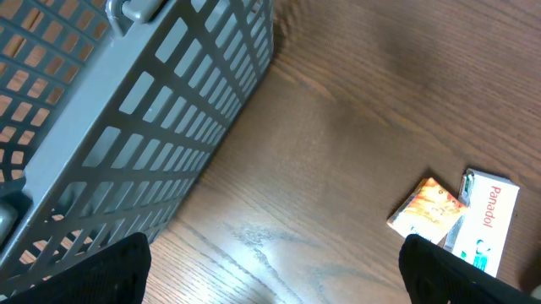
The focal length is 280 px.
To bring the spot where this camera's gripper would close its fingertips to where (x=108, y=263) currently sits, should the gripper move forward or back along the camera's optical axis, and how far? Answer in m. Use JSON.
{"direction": "back", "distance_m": 0.019}

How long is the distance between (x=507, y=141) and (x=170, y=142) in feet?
1.303

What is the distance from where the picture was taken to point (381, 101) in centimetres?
36.9

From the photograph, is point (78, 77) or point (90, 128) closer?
point (90, 128)

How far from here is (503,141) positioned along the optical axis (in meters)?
0.342

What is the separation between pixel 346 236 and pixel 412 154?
138 mm

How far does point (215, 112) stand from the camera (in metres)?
0.285

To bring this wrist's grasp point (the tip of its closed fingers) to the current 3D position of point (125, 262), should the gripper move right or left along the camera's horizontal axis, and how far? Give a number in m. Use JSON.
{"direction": "left", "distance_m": 0.044}

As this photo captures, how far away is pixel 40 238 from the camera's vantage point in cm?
14.2

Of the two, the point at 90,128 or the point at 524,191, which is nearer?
the point at 90,128

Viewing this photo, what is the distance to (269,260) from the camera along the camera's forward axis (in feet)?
1.195

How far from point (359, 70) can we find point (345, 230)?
0.716 feet

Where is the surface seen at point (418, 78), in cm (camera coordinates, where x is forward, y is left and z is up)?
(36.7, -19.5, 9.9)

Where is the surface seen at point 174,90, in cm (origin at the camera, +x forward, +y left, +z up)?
(18.7, 6.7, 4.2)

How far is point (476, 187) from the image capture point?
32.9 centimetres

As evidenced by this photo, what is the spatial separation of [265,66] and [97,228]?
0.266m

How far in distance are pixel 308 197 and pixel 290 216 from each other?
3.5cm

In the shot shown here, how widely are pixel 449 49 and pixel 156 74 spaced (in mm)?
380

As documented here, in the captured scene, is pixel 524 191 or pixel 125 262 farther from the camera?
pixel 524 191

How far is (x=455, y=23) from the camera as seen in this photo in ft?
1.213

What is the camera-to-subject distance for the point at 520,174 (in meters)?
0.335

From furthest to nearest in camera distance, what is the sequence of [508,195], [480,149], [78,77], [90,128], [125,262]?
[78,77] → [480,149] → [508,195] → [90,128] → [125,262]

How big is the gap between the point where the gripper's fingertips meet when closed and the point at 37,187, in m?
0.106

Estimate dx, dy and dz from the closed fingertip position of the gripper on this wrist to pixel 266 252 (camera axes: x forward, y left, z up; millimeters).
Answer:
(271, 7, -99)

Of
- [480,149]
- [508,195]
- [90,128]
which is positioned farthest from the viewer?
[480,149]

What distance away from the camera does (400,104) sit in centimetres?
36.6

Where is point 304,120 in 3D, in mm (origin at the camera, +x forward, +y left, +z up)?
(381, -45, 44)
